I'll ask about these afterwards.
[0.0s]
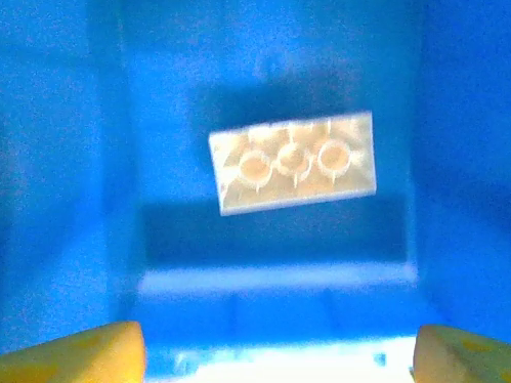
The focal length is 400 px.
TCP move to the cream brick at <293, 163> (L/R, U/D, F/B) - Right: 6 millimetres, then up: 12 millimetres, then forward: 83 millimetres
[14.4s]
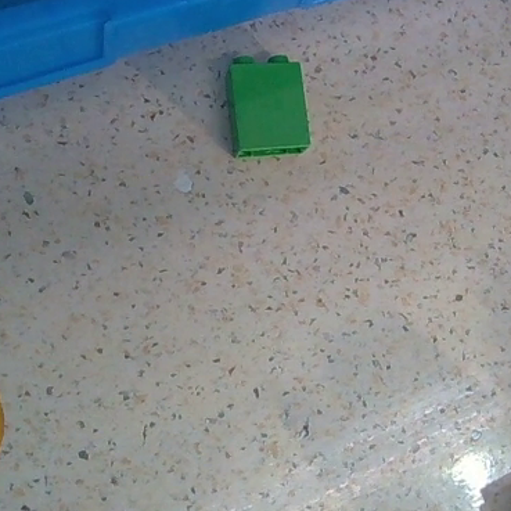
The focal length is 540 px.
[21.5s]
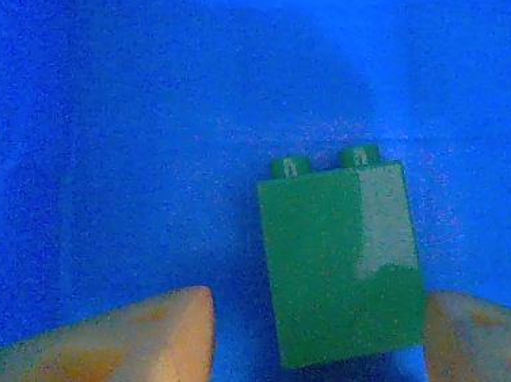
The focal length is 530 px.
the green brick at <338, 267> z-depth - 107 millimetres
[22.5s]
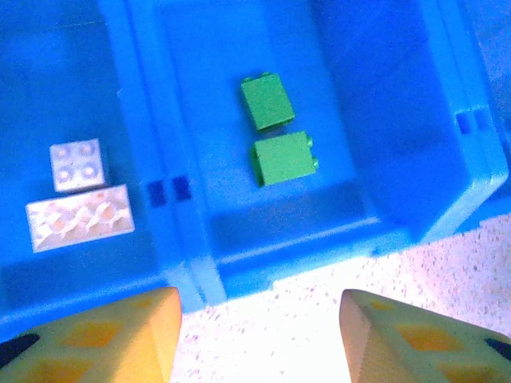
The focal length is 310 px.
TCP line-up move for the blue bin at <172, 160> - Left: 38 millimetres, then up: 24 millimetres
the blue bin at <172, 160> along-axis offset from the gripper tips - 57 millimetres
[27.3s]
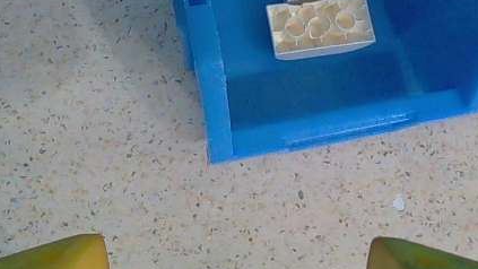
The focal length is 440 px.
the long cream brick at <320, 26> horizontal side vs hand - Right
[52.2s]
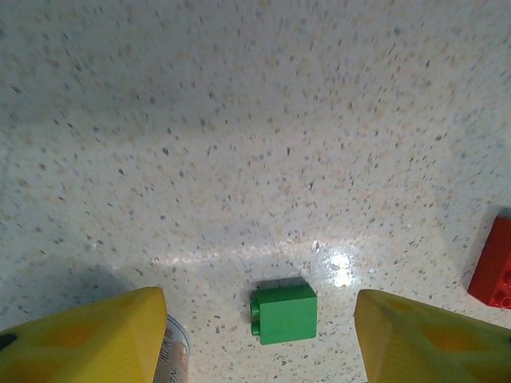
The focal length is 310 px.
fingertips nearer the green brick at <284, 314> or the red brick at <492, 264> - The green brick
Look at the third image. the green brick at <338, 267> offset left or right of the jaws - Right: 4 millimetres
